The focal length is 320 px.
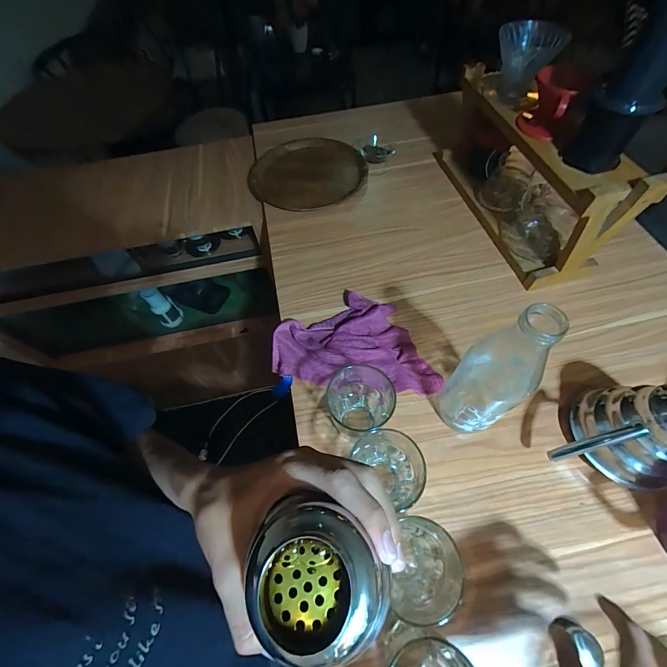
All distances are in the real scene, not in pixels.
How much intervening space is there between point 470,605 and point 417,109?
114.5 cm

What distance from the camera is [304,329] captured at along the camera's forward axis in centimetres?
58.9

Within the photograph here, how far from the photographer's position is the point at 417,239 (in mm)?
724

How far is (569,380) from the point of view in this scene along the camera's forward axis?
0.537m

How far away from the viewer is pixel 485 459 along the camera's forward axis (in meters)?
0.483

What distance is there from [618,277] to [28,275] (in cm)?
139.7

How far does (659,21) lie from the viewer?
1.245 feet

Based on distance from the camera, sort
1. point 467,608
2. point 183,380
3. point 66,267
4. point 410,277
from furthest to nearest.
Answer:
point 183,380 > point 66,267 > point 410,277 > point 467,608

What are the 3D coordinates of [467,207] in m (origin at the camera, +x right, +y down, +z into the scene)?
(0.317, -0.298, 0.765)

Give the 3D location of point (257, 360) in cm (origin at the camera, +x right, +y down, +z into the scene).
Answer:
(-31.1, 11.0, 131.8)

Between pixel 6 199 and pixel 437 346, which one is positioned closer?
pixel 437 346

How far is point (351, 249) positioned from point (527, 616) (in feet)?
2.143

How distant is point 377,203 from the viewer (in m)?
0.789

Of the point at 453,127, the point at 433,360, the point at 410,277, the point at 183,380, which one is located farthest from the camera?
the point at 183,380

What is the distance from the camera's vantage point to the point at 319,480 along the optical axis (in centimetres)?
19.0

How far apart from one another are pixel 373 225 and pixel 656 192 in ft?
1.541

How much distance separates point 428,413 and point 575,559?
25.0 cm

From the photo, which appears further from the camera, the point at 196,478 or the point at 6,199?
the point at 6,199

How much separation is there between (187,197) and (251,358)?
625 millimetres

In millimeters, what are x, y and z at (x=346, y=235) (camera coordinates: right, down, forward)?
(29, -225, 738)

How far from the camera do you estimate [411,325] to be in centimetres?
60.5

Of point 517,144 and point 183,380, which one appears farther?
point 183,380

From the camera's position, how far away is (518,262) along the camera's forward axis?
0.654m
